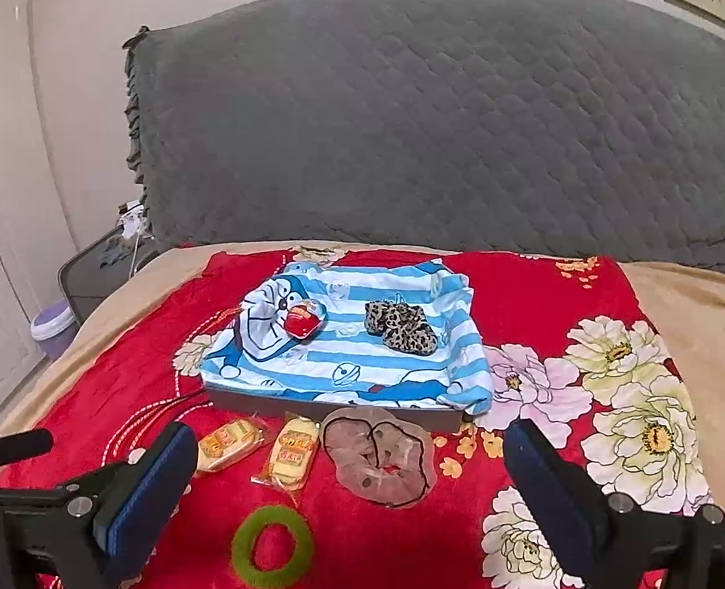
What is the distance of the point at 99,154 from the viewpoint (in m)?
1.154

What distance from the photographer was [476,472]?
1.028ft

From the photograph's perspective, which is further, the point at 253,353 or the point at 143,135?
the point at 143,135

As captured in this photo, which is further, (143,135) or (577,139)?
(143,135)

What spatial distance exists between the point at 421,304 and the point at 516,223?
1.096ft

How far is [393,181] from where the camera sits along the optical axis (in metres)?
0.755

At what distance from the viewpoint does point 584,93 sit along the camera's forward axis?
58.5 centimetres

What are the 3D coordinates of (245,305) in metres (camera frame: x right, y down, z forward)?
(-0.173, 0.015, 0.540)

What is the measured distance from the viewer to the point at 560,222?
2.312 ft

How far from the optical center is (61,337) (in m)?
1.039

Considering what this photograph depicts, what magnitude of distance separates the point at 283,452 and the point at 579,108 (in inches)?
30.84

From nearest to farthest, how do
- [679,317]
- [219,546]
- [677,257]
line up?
[219,546], [679,317], [677,257]

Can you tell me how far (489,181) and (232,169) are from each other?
1.855ft

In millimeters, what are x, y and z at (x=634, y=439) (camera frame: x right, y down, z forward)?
(279, 143, 291)

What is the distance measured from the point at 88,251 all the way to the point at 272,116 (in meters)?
0.844

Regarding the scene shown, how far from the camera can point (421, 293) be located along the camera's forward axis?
0.551m

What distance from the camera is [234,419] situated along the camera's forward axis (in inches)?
16.57

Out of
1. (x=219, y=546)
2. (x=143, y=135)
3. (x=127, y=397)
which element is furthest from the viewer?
(x=143, y=135)

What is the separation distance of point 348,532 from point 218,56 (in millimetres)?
934

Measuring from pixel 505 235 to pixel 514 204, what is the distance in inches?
2.71

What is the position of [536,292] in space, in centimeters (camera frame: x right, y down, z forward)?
(26.9, -0.6, 54.3)

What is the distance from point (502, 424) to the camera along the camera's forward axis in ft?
1.152

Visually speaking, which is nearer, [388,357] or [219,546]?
[219,546]
